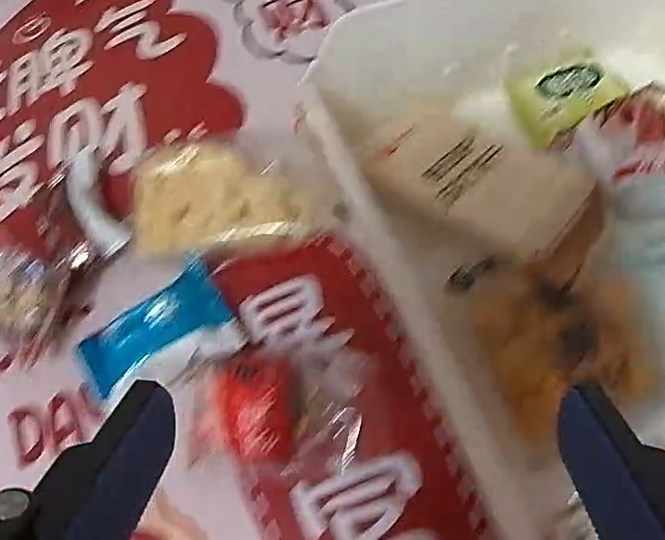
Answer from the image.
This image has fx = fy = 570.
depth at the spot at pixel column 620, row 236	8.8 in
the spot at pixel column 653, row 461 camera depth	3.1 in
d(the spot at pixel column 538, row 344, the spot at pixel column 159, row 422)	6.0 in
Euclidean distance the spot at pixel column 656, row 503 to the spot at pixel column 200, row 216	9.4 in
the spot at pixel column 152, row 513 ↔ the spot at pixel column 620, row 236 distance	9.7 in
